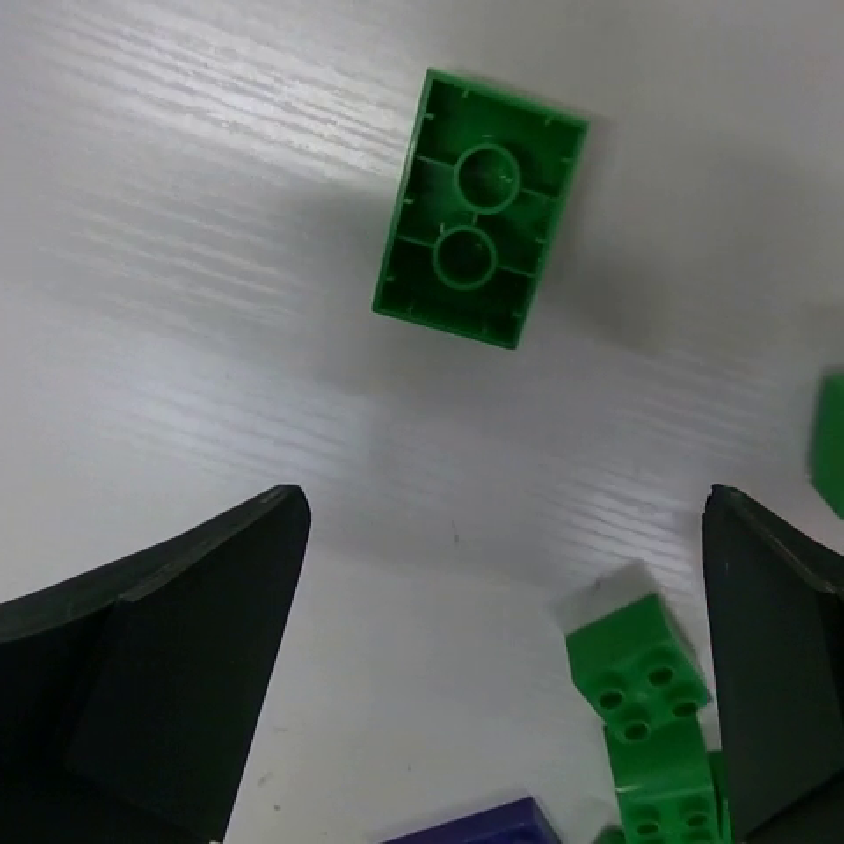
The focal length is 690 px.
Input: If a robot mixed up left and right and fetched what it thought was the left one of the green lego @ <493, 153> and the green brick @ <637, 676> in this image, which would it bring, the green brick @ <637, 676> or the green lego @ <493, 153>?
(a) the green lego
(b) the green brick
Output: b
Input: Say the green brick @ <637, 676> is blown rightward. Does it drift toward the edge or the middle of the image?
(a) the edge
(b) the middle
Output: a
